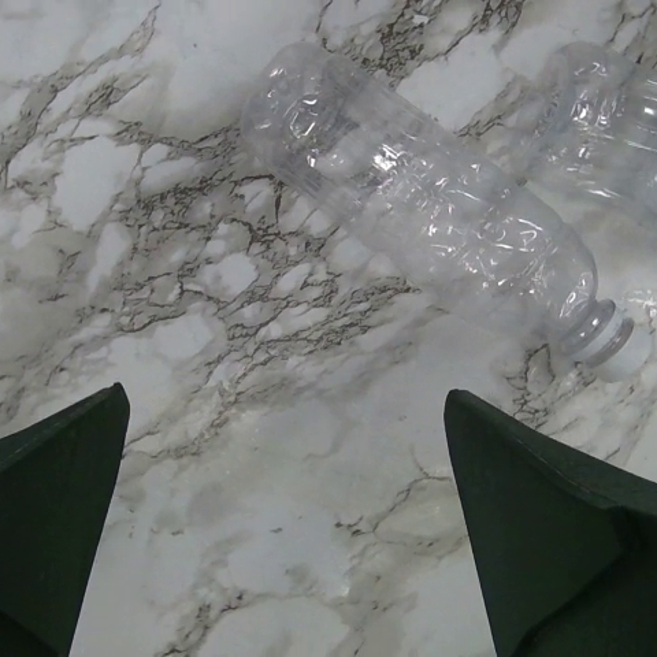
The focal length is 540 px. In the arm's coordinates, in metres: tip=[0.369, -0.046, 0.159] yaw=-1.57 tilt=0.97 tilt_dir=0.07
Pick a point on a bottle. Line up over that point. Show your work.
Bottle: pixel (641, 137)
Where the gripper would land: (322, 393)
Offset right in the image ≈ 0.171 m
Offset up in the image ≈ 0.136 m
Image right, in the arm's axes = (cos(yaw), sin(yaw)) = (cos(-1.57), sin(-1.57)) = (0.001, -1.000)
Image up, in the arm's axes = (-sin(yaw), cos(yaw)) = (1.000, 0.001)
Move = offset right * image right + offset up * image up = 0.171 * (0.001, -1.000) + 0.136 * (1.000, 0.001) = (0.136, -0.171) m
Target = tip + move = (0.369, -0.046) + (0.136, -0.171) = (0.505, -0.217) m
Length of the move = sqrt(0.136^2 + (-0.171)^2) = 0.218 m
Already lined up (within 0.02 m)? 0.218 >= 0.02, so no
